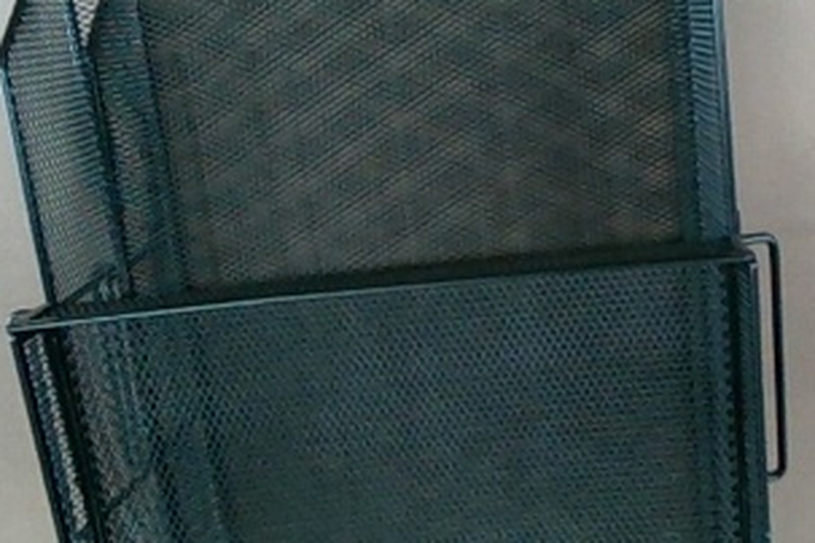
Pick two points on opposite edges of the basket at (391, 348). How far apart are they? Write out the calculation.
Real size ≈ 25.3 cm
Edges: (25, 387), (756, 314)
Size in the image = √((756 - 25)² + (387 - 314)²) = 735 px
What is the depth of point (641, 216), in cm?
48.5
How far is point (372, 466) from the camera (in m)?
0.511
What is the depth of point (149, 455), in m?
0.440
